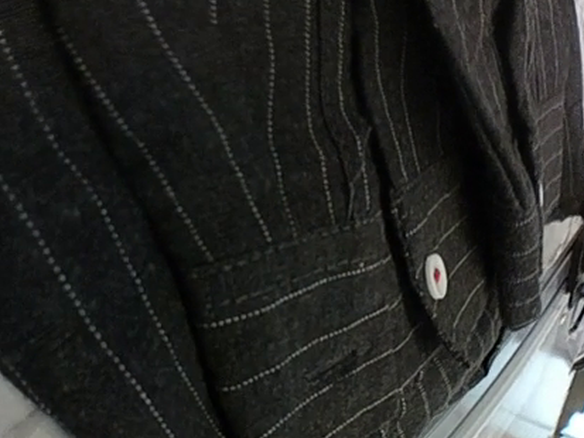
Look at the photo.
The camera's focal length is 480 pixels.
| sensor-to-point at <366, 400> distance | 11cm |
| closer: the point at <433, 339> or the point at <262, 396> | The point at <262, 396> |
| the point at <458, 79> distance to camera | 11cm |
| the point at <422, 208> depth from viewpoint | 12cm |
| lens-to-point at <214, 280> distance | 8cm |
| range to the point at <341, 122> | 10cm |
